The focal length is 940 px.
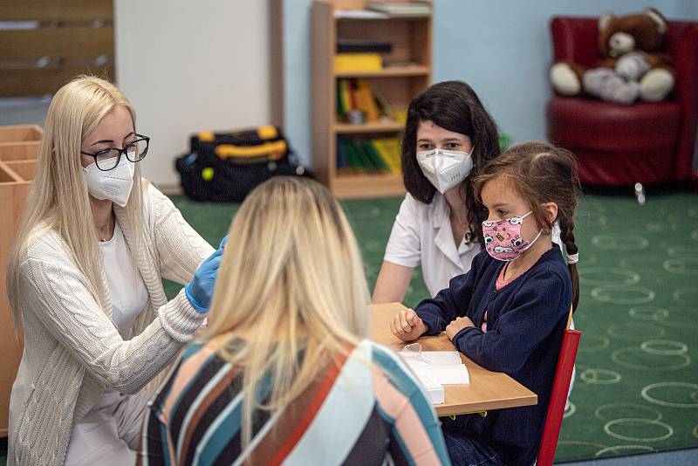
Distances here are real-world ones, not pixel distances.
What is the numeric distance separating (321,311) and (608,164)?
4932mm

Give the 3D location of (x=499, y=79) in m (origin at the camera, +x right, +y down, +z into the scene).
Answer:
(1.02, -1.04, 6.33)

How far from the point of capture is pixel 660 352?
3.55m

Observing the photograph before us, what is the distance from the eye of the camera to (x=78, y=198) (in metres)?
1.94

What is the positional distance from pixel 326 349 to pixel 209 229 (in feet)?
12.8

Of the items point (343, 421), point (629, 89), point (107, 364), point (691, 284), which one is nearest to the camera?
point (343, 421)

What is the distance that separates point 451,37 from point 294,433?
5279 mm

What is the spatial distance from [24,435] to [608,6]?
5504 mm

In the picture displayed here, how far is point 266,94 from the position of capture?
6148mm

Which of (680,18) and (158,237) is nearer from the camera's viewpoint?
(158,237)

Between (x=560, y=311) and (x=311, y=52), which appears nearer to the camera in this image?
(x=560, y=311)

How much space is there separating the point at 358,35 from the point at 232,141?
3.56 ft

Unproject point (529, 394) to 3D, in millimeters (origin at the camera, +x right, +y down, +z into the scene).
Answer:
(340, 305, 1766)

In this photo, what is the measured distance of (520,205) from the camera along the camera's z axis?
1967 mm

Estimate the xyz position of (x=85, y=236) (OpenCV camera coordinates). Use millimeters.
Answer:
(-545, 8, 1941)

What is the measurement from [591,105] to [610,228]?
0.93 m

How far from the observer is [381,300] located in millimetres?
2586

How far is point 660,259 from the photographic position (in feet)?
15.3

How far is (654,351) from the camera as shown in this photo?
356 cm

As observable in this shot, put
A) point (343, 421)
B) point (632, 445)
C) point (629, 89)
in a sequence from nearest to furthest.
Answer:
point (343, 421) < point (632, 445) < point (629, 89)

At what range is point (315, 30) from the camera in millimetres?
5852

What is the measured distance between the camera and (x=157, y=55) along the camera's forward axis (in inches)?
229

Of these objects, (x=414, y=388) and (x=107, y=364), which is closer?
(x=414, y=388)
